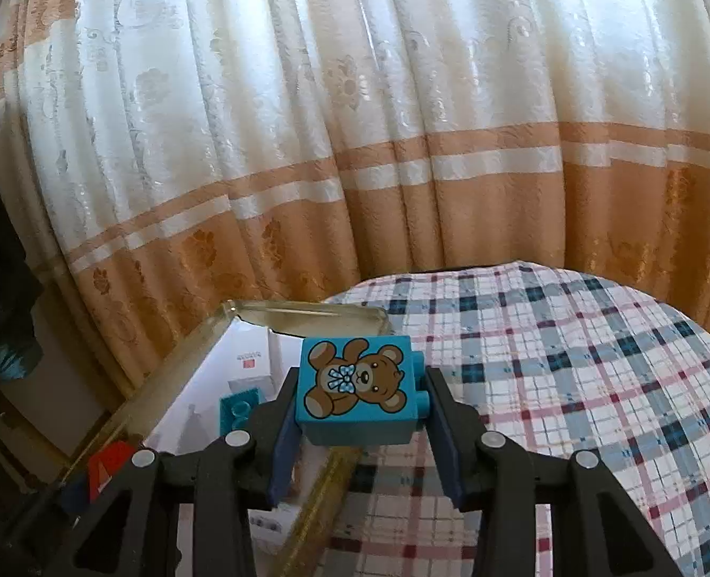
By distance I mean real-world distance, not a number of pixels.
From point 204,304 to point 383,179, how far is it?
0.429 m

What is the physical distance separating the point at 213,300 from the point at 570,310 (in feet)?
2.024

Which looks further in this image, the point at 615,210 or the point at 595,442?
the point at 615,210

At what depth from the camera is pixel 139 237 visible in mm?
586

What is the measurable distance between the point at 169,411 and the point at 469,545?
0.283 m

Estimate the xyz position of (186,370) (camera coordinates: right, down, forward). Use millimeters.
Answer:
(-175, 84, 298)

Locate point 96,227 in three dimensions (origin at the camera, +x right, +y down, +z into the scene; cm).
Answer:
(-65.9, -15.6, 62.8)

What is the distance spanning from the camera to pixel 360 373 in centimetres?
10.2

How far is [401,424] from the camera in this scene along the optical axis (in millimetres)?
93

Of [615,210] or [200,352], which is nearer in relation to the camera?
[200,352]

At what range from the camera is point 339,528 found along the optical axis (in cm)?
17.1

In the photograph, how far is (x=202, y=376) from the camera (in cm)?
30.5

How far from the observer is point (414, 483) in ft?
0.630

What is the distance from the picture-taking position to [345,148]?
0.438 m

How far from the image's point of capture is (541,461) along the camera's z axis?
0.217 feet

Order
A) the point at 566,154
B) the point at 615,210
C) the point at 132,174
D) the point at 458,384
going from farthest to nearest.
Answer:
the point at 132,174, the point at 615,210, the point at 566,154, the point at 458,384

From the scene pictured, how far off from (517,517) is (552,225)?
0.425 m

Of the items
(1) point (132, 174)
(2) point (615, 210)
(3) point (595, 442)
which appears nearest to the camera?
(3) point (595, 442)

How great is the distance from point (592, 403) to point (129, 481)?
28.7cm

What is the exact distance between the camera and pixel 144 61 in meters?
0.398

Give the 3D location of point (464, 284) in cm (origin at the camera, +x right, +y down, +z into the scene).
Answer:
(13.3, -0.5, 38.3)

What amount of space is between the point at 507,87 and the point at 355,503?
18.42 inches
